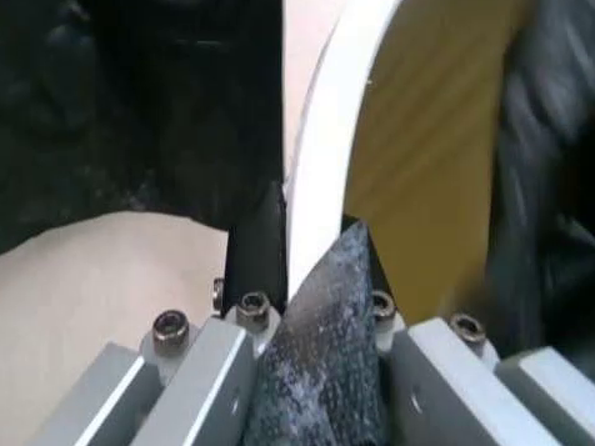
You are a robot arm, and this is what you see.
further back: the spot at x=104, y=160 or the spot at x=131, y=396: spot at x=104, y=160
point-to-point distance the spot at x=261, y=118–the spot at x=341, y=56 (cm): 27.5
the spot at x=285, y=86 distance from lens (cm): 45.9
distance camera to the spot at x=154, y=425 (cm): 6.3
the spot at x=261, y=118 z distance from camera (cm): 37.5
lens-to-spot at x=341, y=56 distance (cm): 10.7
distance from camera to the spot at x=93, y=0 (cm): 28.7
